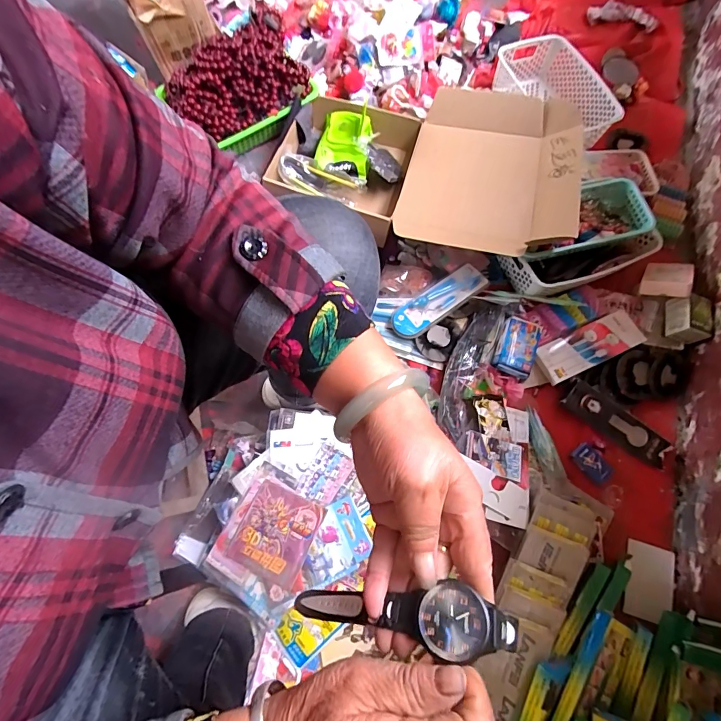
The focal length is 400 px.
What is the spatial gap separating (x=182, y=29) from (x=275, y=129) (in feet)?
1.012

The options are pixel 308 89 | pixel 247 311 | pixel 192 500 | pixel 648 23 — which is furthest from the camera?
pixel 648 23

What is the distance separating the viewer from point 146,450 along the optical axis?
26.4cm

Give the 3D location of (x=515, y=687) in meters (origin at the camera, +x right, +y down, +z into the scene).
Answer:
(0.226, 0.474, 0.585)

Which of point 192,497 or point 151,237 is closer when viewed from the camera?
point 151,237

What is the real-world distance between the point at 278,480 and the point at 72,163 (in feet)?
1.789

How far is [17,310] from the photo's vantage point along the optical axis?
0.601ft

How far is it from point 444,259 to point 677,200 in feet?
1.818

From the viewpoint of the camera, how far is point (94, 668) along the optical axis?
31.8 cm

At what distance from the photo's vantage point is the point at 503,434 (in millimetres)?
720

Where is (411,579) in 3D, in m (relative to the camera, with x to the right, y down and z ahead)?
(0.030, 0.130, 0.238)

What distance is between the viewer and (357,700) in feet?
0.650

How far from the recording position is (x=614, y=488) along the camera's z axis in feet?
2.373

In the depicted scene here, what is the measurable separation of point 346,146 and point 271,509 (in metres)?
0.746

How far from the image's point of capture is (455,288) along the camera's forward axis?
2.656 ft

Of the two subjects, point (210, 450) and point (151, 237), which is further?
point (210, 450)

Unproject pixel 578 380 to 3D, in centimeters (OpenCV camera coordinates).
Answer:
(41.4, 3.8, 76.4)

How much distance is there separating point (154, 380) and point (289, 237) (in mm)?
133

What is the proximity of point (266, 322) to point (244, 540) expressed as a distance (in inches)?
18.66

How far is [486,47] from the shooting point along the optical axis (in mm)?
1069

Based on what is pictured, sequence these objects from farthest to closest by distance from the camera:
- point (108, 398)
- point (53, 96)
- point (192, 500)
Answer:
point (192, 500) > point (108, 398) > point (53, 96)

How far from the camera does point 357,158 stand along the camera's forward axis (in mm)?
862

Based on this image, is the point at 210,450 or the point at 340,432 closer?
the point at 340,432
